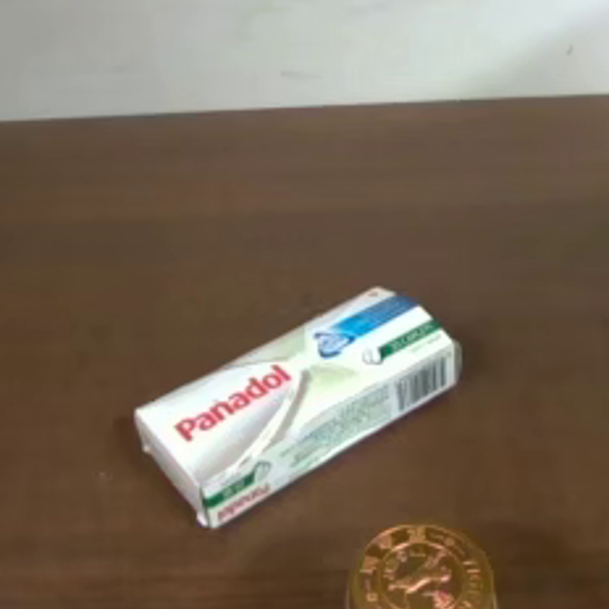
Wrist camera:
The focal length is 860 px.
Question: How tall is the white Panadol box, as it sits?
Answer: 33 mm

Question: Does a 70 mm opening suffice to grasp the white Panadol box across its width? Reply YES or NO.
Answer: YES

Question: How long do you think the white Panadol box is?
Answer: 122 mm

